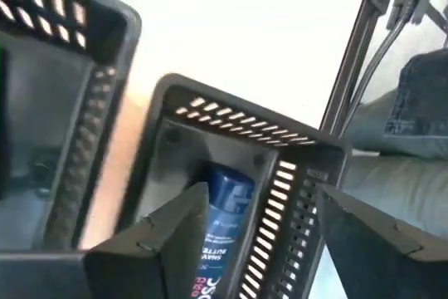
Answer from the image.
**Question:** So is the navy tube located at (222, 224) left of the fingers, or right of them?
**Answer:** left

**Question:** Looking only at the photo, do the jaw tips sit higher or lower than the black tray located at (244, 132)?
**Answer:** lower

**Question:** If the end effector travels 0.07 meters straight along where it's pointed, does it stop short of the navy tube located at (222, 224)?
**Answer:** no

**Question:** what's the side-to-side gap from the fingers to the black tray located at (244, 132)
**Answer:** 0.006 meters to the left

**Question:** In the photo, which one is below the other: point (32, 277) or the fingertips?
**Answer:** point (32, 277)

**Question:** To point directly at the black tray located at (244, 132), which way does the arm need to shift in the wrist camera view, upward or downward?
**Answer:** up

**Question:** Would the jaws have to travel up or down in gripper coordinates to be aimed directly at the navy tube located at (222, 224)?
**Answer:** down

